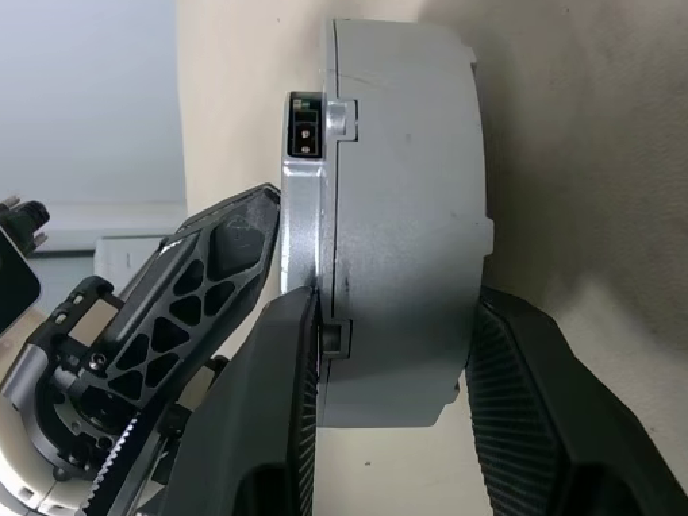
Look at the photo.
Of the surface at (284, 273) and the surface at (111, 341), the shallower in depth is the surface at (284, 273).
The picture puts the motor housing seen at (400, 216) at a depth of 0.085 meters.
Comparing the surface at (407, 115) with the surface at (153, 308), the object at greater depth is the surface at (153, 308).
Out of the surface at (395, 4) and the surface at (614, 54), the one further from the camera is the surface at (395, 4).
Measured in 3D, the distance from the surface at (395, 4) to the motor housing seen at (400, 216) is 0.097 meters.
